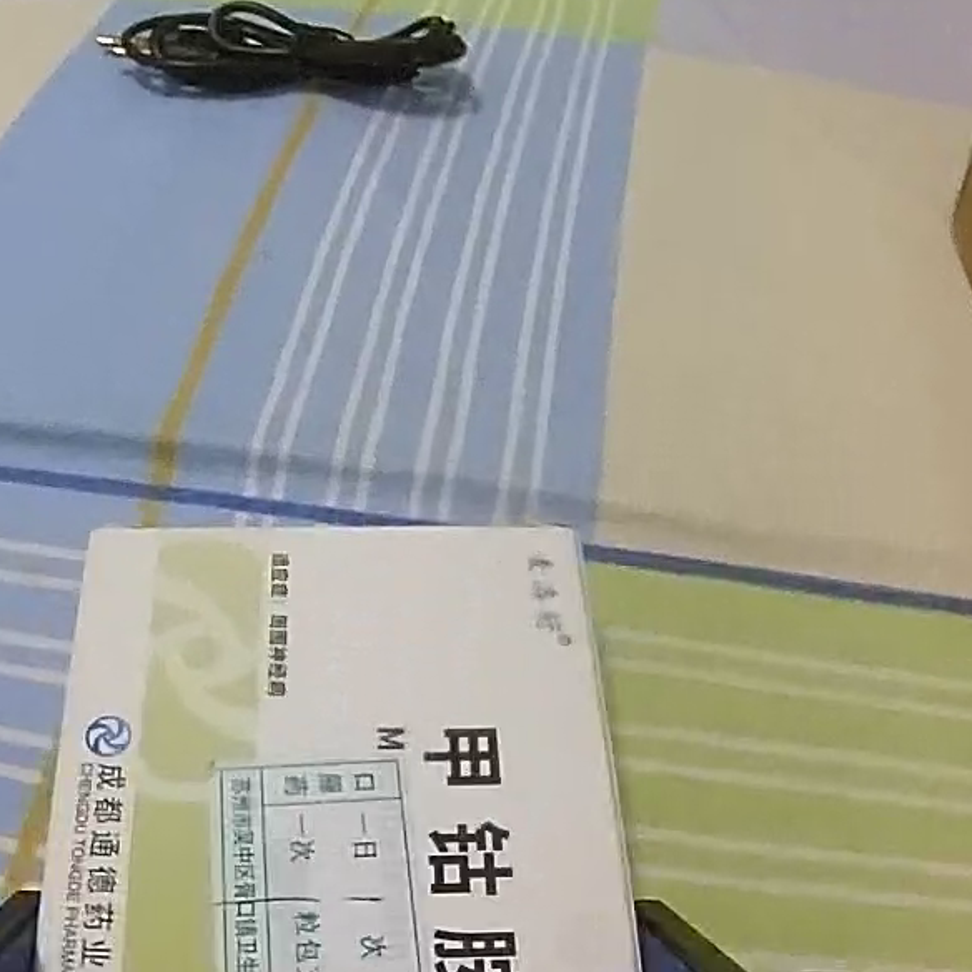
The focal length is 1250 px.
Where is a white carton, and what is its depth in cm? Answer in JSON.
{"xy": [337, 932], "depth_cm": 12.7}
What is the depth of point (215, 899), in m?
0.129
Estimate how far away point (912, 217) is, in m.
0.261
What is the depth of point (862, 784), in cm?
17.9
